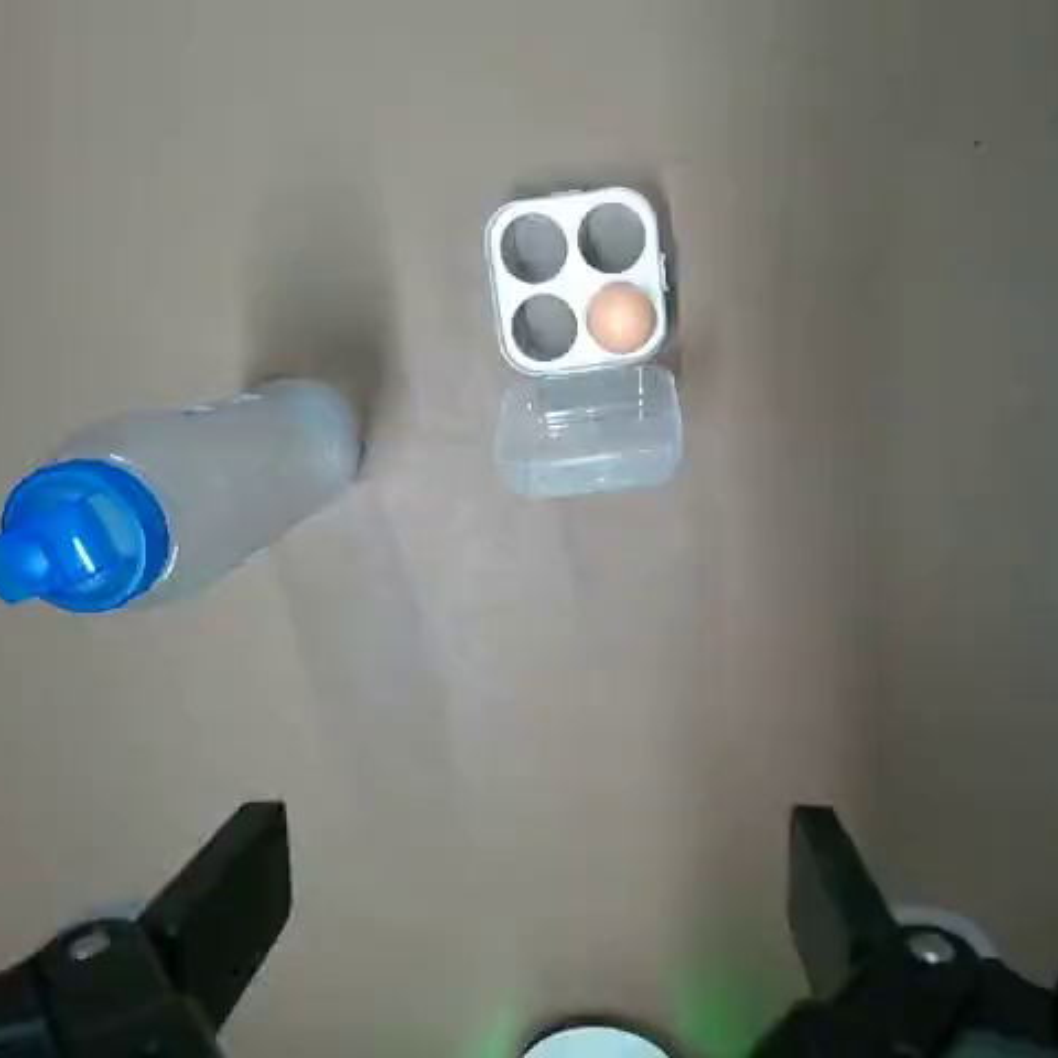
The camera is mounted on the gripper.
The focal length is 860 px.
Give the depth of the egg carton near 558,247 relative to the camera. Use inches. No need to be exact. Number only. 20
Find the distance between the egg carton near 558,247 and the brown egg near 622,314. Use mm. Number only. 65
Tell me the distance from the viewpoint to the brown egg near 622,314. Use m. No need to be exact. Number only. 0.49
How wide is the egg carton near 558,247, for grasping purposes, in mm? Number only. 103
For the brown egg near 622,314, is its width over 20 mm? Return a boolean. True
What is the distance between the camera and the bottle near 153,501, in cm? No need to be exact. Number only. 34
